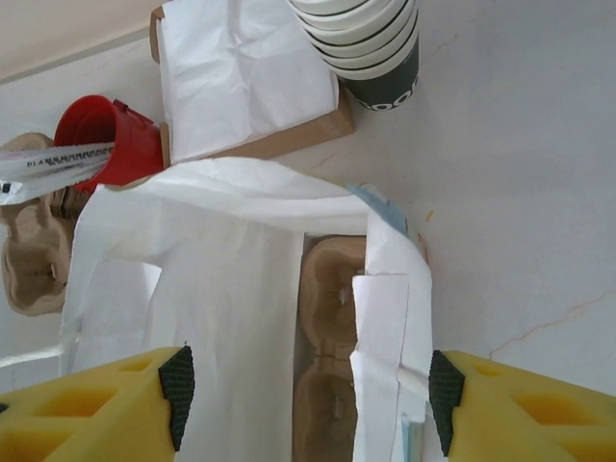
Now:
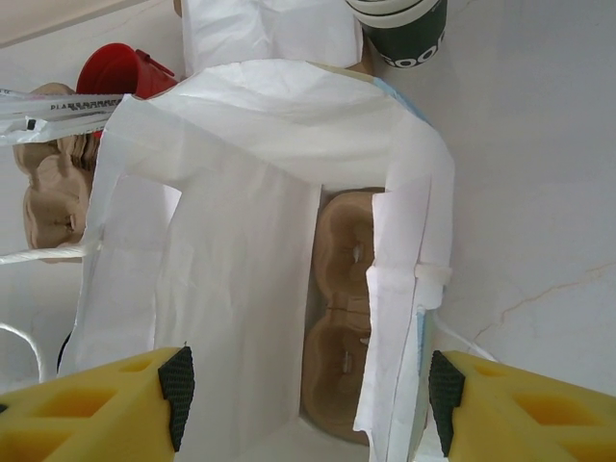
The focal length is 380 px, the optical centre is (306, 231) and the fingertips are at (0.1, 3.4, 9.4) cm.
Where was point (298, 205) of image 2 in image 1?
[282, 255]
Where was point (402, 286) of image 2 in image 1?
[386, 385]
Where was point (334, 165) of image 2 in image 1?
[315, 219]
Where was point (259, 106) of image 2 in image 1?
[235, 191]
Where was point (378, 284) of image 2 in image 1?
[362, 370]
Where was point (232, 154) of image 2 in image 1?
[211, 220]
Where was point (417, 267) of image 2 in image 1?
[399, 371]
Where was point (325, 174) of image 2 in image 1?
[307, 226]
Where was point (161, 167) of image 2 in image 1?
[139, 246]
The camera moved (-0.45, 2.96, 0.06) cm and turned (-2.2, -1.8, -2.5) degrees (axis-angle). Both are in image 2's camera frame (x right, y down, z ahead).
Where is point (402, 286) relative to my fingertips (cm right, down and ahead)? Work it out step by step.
Match in image 1: (386, 385)
Lens distortion: small
Without the rotation = (386, 385) rotated by (2.2, 1.8, 2.5) degrees = (391, 373)
Disparity in y = 373 - 286 = 87 px
Pixels from centre = 373 - 231 = 142 px
Depth = (focal length * move down - pixels from centre * move ahead) / disparity = (380 * 2.96 - 142 * 0.06) / 87 = (1124.8 - 8.52) / 87 = 1116.28 / 87 = 12.8 cm
Right of the camera = (x - centre x) * depth / focal length = (402 - 306) * 12.8 / 380 = 3.2 cm
Down from the camera = (y - centre y) * depth / focal length = (286 - 231) * 12.8 / 380 = 1.9 cm
Offset = (right, down, depth) - fingertips = (3.2, 1.9, 12.8) - (0.1, 3.4, 9.4) = (3.1, -1.5, 3.4) cm
Would closing now pinch that exact spot? no
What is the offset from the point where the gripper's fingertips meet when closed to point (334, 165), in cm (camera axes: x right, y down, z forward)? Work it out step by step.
Match in image 1: (315, 219)
Lens distortion: small
Without the rotation = (315, 219) rotated by (2.2, 1.8, 2.5) degrees = (328, 205)
Disparity in y = 205 - 165 = 40 px
Pixels from centre = 205 - 231 = -26 px
Depth = (focal length * move down - pixels from centre * move ahead) / disparity = (380 * 2.96 - (-26) * 0.06) / 40 = (1124.8 - (-1.56)) / 40 = 1126.36 / 40 = 28.2 cm
Right of the camera = (x - centre x) * depth / focal length = (334 - 306) * 28.2 / 380 = 2.1 cm
Down from the camera = (y - centre y) * depth / focal length = (165 - 231) * 28.2 / 380 = -4.9 cm
Offset = (right, down, depth) - fingertips = (2.1, -4.9, 28.2) - (0.1, 3.4, 9.4) = (2.0, -8.3, 18.8) cm
Would closing now pinch that exact spot? no
